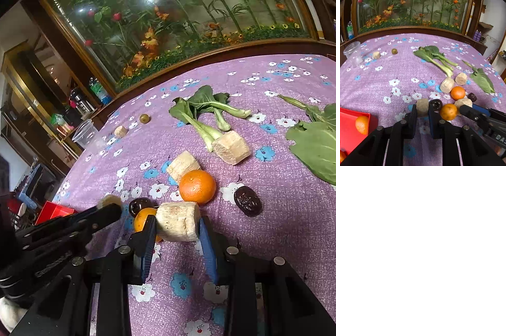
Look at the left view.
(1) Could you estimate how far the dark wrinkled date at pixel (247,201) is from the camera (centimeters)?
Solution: 10.9 cm.
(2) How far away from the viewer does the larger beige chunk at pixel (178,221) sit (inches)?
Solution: 4.4 in.
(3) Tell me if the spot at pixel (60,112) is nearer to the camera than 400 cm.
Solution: Yes.
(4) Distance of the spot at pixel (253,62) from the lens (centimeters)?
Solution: 33.6 cm.
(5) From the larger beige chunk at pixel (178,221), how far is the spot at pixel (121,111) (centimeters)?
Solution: 55.5 cm.
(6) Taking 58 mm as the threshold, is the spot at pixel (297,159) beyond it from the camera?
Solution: Yes.
